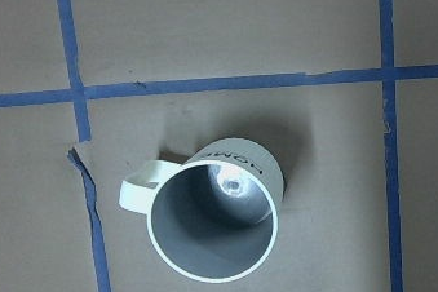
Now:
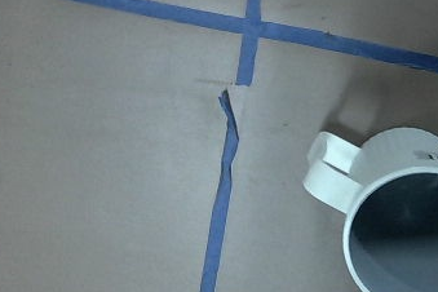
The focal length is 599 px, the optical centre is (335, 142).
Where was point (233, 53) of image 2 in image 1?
[70, 118]
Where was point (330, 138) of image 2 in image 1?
[158, 164]
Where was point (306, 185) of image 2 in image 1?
[124, 202]
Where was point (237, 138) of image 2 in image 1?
[93, 185]
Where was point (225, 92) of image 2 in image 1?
[72, 150]
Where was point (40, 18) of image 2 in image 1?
out of view
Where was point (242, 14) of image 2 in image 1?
[67, 86]
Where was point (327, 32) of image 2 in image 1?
[137, 81]
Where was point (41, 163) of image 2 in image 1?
out of view
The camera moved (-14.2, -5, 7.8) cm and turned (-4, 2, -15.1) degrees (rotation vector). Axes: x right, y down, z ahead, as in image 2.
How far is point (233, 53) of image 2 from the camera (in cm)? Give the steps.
Same point in image 1: (70, 118)
Lens distortion: small
With the camera's turn undone = (70, 118) rotated by (4, -2, 15.1) degrees = (64, 3)
Parallax in x = 64 - 233 = -169 px
Pixels from centre = 64 - 335 = -271 px
Depth = (focal length * move right - pixels from centre * move ahead) / parallax = (599 * (-14.2) - (-271) * 7.8) / (-169) = (-8505.8 - (-2113.8)) / (-169) = -6392 / (-169) = 37.8 cm
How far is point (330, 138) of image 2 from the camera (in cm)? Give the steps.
Same point in image 1: (158, 164)
Lens distortion: small
With the camera's turn undone = (158, 164) rotated by (4, -2, 15.1) degrees = (141, 72)
Parallax in x = 141 - 330 = -189 px
Pixels from centre = 141 - 335 = -194 px
Depth = (focal length * move right - pixels from centre * move ahead) / parallax = (599 * (-14.2) - (-194) * 7.8) / (-189) = (-8505.8 - (-1513.2)) / (-189) = -6992.6 / (-189) = 37.0 cm
